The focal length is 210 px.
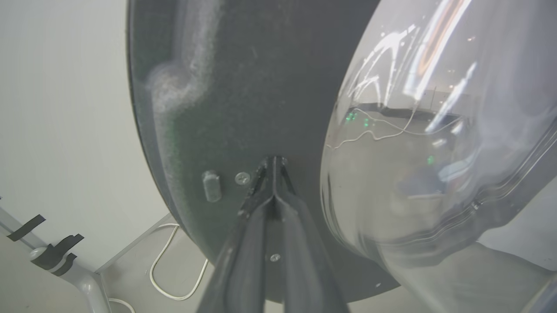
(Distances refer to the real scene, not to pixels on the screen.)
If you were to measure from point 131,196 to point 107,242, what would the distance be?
0.155 metres

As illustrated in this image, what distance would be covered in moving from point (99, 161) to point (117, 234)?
260 mm

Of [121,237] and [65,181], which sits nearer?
[65,181]

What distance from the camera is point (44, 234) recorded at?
1.579 feet

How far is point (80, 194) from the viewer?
0.518 m

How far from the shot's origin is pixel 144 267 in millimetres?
697

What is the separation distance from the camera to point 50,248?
1.632 feet

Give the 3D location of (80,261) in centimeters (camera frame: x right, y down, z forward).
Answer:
(-55.3, 31.4, 57.0)

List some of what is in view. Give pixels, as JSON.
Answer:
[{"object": "pale wall", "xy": [56, 109]}, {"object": "white cable", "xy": [152, 267]}, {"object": "glass bowl", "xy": [435, 152]}]

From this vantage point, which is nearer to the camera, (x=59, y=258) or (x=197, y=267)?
(x=59, y=258)

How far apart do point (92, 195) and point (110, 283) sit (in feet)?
1.102

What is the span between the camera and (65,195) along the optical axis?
493 millimetres

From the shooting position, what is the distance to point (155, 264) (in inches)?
27.84

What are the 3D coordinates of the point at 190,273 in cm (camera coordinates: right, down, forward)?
(-27.3, 39.2, 66.6)

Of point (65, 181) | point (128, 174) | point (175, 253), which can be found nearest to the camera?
point (65, 181)

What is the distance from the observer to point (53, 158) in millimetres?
457

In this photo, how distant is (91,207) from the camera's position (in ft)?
1.801

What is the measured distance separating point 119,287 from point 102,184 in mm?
359
